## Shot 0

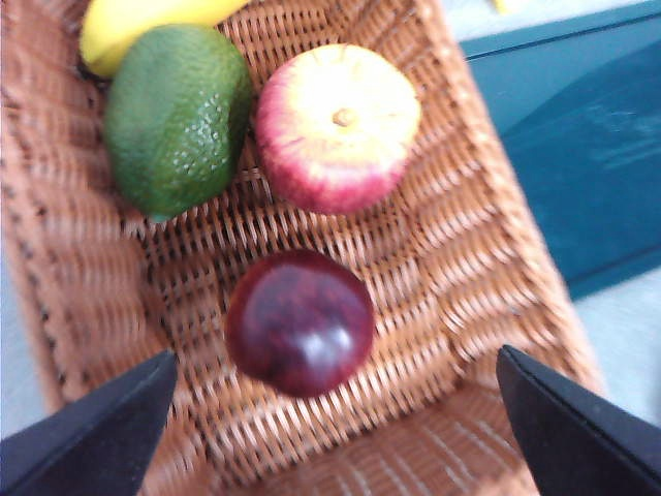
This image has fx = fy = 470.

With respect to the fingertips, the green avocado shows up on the left side of the frame.
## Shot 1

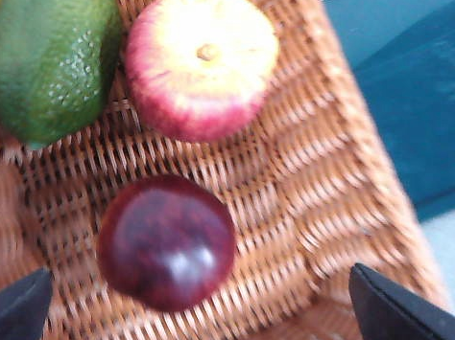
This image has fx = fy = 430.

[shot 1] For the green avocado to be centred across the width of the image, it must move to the right.
